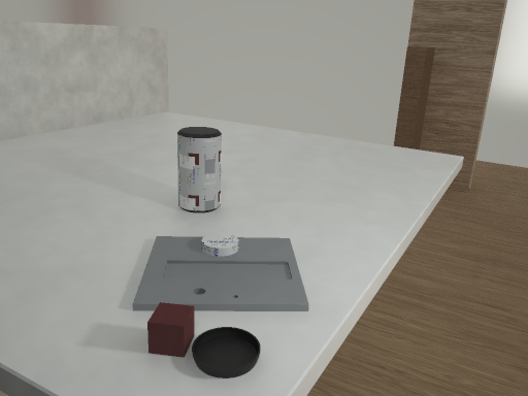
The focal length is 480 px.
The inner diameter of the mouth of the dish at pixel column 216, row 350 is 5.6 centimeters.
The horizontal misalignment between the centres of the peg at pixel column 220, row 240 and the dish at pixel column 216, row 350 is 20.1 centimeters.
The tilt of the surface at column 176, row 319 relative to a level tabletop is 0 deg.
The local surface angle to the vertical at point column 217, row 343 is 90 deg.
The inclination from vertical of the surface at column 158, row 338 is 0 deg.
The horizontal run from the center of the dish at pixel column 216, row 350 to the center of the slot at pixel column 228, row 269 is 14.4 centimeters.
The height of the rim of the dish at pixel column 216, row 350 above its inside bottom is 0.8 centimeters.
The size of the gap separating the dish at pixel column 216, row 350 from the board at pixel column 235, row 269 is 4.2 centimeters.
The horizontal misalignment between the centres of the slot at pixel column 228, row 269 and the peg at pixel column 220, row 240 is 5.8 centimeters.
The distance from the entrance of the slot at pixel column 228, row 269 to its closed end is 0.4 centimeters.
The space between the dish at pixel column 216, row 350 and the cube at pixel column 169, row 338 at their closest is 0.5 centimeters.
